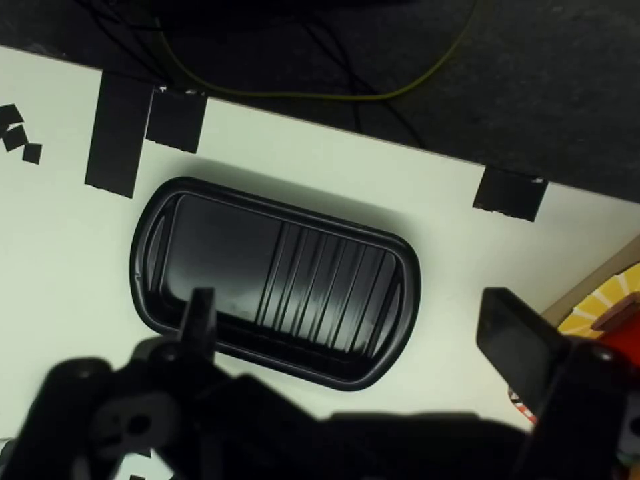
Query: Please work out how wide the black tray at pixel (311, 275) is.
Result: I'd estimate 14.9 centimetres.
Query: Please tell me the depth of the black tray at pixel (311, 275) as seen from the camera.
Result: I'd say 44.7 centimetres.
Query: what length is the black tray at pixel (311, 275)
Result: It comes to about 25.6 centimetres.
